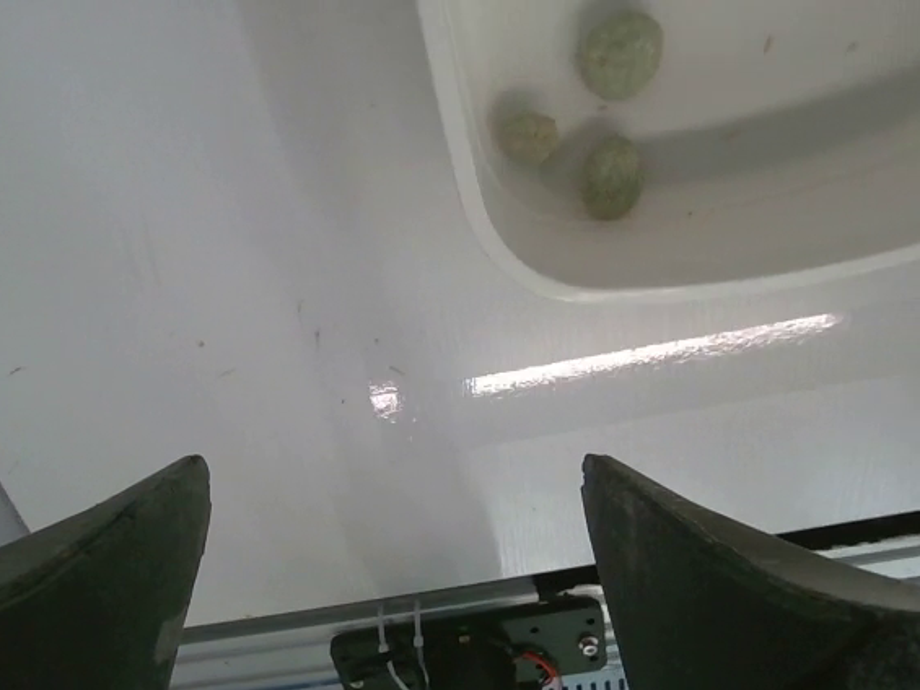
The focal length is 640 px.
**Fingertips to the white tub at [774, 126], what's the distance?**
Roughly 10.9 in.

